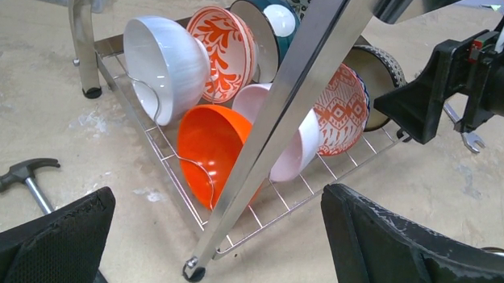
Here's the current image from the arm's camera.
The orange bowl at [214, 130] on the left side of the tool? Return a boolean.
True
Would you say the white bowl at [167, 56] is left or right of the gripper? Use a full sentence.
Relative to the end effector, the white bowl at [167, 56] falls on the left.
Along the approach direction, how far must the gripper still advance to reach the white bowl at [167, 56]? A rough figure will do. Use a full sentence.
Moving straight along its axis, the tool tip reaches the level of the white bowl at [167, 56] after 0.20 meters.
How far away from the fingertips is the small hammer? A rough figure will do. Use a full sentence.
The separation between the fingertips and the small hammer measures 0.31 meters.
